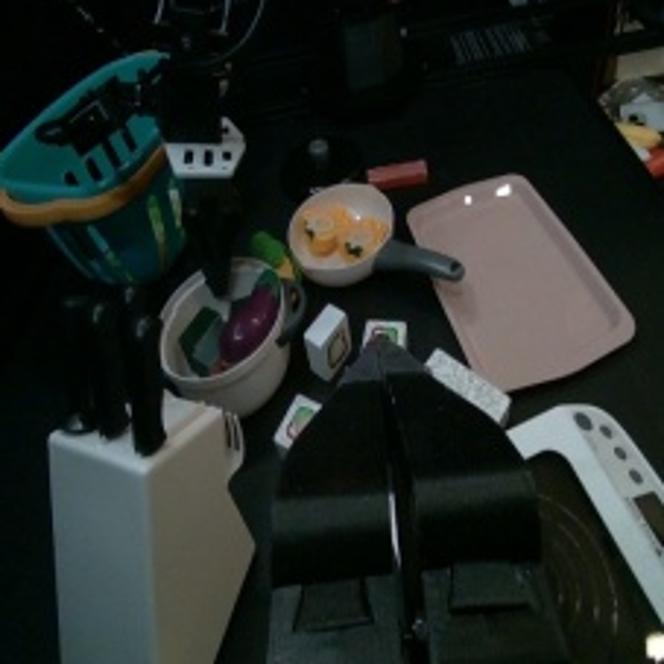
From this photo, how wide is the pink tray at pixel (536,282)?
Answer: About 137 mm, judging by the image.
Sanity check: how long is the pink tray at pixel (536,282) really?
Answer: It's 203 mm long.
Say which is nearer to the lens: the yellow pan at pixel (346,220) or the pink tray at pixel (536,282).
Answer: The pink tray is in front.
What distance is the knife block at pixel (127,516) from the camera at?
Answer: That's 225 mm.
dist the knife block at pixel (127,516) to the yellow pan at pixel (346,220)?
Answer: Roughly 322 mm.
